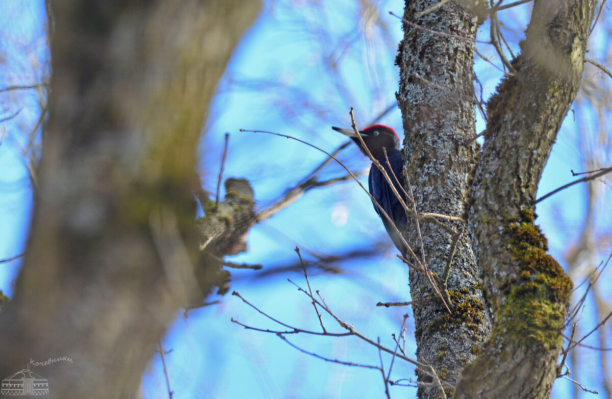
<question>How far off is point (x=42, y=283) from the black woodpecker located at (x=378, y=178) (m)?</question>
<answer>1.148 m</answer>
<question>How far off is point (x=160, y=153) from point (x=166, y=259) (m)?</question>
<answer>0.136 m</answer>
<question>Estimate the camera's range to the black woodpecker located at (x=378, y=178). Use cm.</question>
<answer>184.8 cm</answer>
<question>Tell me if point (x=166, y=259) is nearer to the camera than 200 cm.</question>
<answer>Yep</answer>
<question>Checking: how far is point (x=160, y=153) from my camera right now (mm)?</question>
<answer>875 mm</answer>
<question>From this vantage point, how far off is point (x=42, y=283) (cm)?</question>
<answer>83.7 cm</answer>
